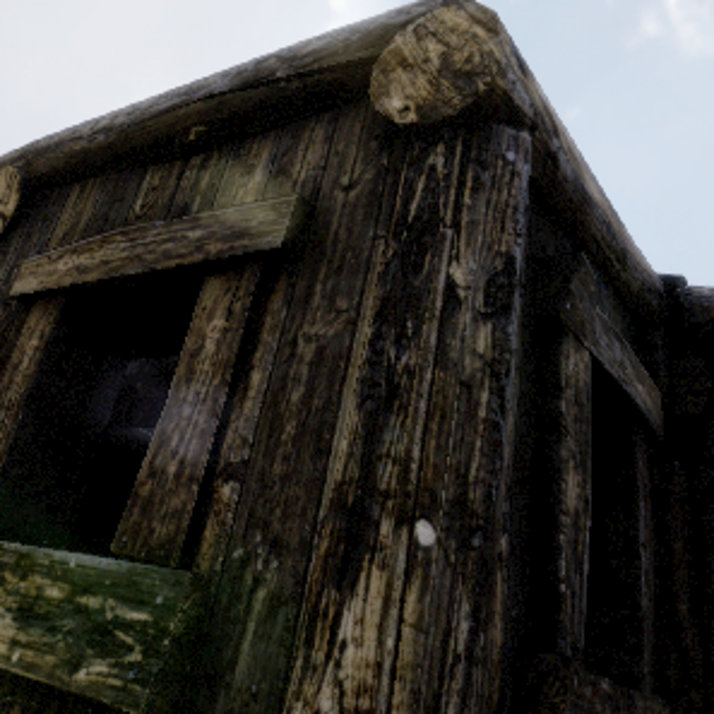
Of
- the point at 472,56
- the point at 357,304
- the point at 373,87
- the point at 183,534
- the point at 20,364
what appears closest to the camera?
the point at 183,534

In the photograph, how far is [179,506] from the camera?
1.96 m

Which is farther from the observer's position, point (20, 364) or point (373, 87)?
point (20, 364)

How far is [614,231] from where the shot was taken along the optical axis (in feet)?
10.6

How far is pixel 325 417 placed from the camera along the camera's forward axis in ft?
6.30

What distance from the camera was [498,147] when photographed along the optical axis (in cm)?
223

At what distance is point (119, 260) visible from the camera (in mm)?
2568

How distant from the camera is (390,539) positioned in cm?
168

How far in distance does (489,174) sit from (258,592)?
125cm

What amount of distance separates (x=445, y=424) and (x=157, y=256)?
118 centimetres

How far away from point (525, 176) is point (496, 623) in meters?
1.17

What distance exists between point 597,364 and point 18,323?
85.2 inches

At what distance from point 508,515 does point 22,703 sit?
1356 millimetres

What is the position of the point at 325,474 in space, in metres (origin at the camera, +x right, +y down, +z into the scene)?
(-0.08, 0.27, 1.84)

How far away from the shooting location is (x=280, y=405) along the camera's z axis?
2.01 metres

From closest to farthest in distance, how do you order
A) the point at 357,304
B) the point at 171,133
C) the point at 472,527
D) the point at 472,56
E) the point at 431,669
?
the point at 431,669 < the point at 472,527 < the point at 357,304 < the point at 472,56 < the point at 171,133

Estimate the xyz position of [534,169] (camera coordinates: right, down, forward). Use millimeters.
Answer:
(552, -603, 2544)

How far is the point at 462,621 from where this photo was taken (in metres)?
1.65

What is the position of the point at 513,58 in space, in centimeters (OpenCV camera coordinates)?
(44, -87, 228)

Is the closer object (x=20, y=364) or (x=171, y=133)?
(x=20, y=364)

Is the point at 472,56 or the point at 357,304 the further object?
the point at 472,56

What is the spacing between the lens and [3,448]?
2507 millimetres

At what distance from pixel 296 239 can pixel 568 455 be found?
100 cm
